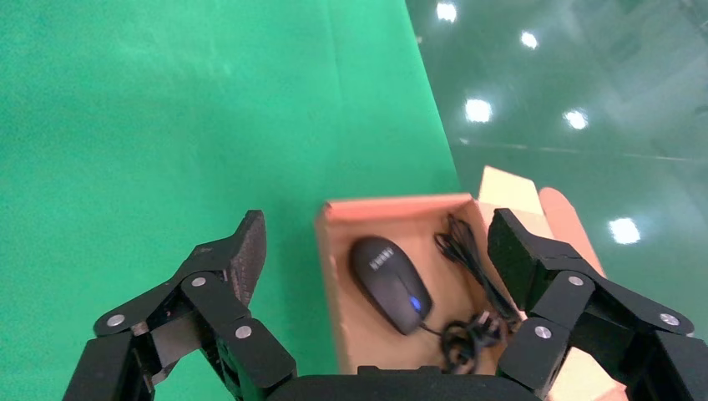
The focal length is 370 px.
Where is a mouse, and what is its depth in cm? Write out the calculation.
Position in the image: (384, 271)
Edge pixels: (359, 238), (421, 322)
Size in pixels = sqrt((421 - 359)^2 + (322 - 238)^2) = 104 px
Real size ≈ 10.0 cm
Distance from the camera = focal length * real size / size in pixels = 370 * 10.0 / 104 = 35.6 cm
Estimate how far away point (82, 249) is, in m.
0.30
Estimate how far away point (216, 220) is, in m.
0.35
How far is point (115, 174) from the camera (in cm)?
33.3
